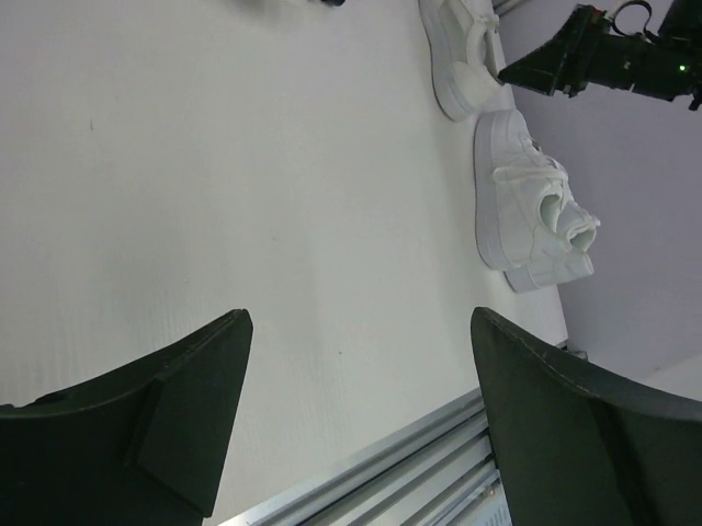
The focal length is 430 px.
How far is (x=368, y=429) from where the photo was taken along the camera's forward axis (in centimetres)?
39.4

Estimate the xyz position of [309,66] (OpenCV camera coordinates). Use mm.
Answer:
(-47, -200, 432)

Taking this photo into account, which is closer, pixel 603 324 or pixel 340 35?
pixel 340 35

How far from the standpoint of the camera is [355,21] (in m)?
0.504

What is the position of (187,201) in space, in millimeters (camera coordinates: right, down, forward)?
(-124, -46, 312)

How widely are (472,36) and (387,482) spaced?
0.556 m

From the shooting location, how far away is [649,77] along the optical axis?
1.464 ft

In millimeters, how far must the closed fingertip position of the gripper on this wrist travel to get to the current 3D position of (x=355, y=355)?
261

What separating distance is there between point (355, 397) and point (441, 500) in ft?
0.541

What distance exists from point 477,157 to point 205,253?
47.1 cm

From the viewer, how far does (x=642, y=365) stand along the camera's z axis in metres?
0.763

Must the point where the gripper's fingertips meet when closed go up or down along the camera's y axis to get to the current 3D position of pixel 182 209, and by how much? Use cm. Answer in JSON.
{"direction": "up", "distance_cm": 5.8}

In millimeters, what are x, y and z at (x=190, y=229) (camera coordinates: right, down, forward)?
(-120, -25, 310)

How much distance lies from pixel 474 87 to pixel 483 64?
40 mm

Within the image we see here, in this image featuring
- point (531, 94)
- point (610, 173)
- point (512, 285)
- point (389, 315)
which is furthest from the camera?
point (531, 94)

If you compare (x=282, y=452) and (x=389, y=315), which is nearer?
(x=282, y=452)

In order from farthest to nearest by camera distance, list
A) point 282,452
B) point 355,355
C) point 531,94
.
point 531,94
point 355,355
point 282,452

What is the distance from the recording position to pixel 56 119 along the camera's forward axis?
0.856ft

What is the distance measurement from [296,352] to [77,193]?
194 mm

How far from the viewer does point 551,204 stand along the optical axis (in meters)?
0.590

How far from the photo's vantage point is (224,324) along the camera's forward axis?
0.125 meters

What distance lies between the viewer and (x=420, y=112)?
1.861 ft

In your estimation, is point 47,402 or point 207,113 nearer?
point 47,402

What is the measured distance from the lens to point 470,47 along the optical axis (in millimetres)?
573

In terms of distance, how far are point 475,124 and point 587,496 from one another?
0.677 metres

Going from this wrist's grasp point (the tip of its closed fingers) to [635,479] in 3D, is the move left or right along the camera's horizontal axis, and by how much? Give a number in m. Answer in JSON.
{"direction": "right", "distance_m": 0.039}

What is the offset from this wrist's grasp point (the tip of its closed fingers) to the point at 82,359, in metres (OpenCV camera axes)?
(-0.161, 0.037, 0.098)
